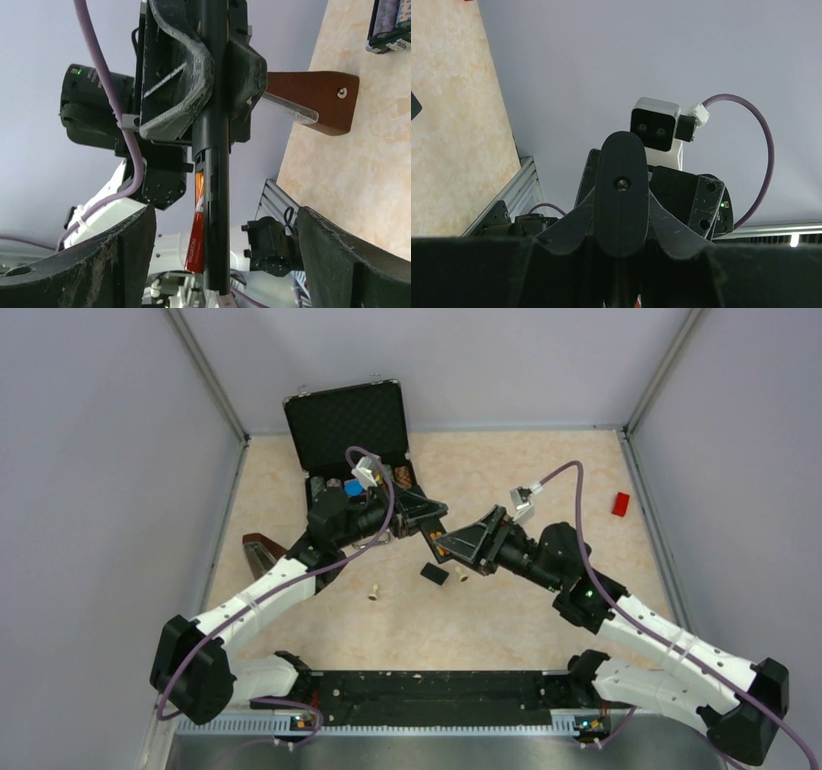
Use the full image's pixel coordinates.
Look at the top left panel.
**Question:** So is the red-orange battery at (x=196, y=233) left of the fingers, or right of them? Answer in JSON.
**Answer:** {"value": "left"}

**Question:** Is 53 millimeters more than the distance from the fingertips to the remote control at (x=219, y=231)? Answer in JSON.
**Answer:** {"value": true}

